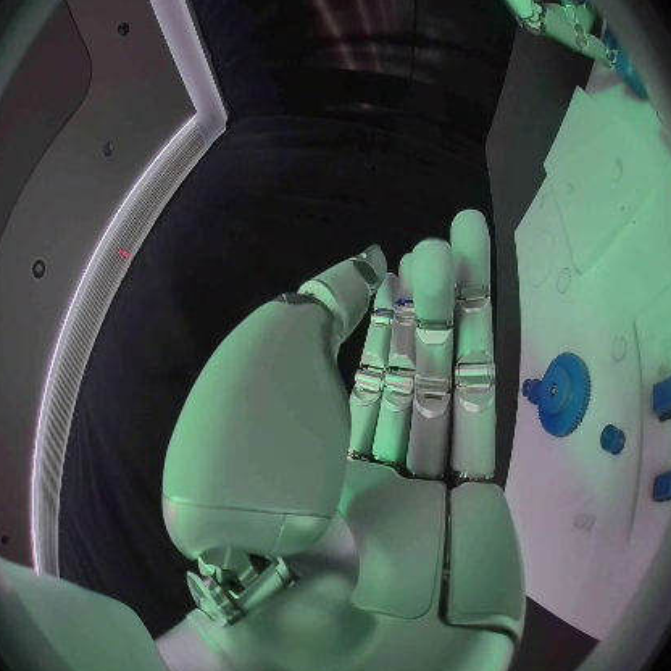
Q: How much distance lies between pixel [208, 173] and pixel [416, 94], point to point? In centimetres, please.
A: approx. 139.5 cm
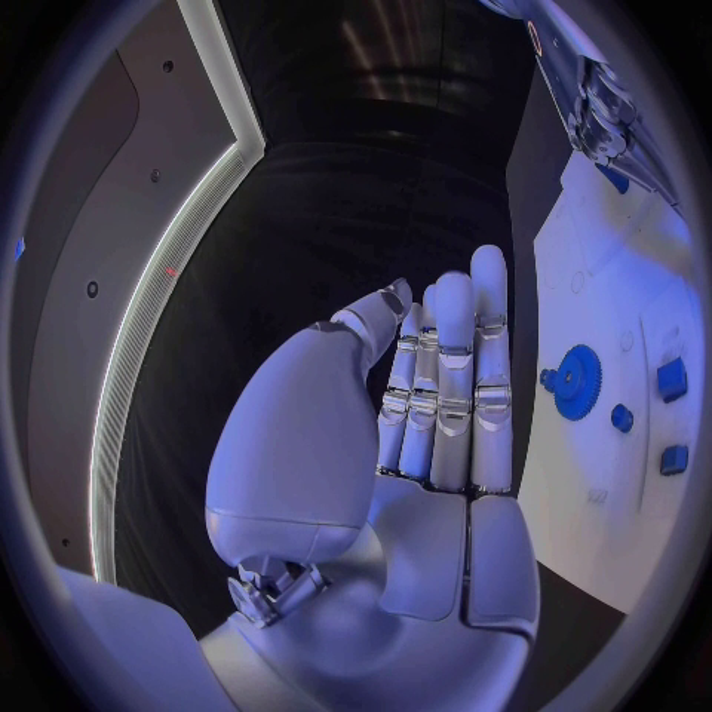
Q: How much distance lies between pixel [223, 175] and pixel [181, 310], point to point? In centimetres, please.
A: approx. 104.3 cm
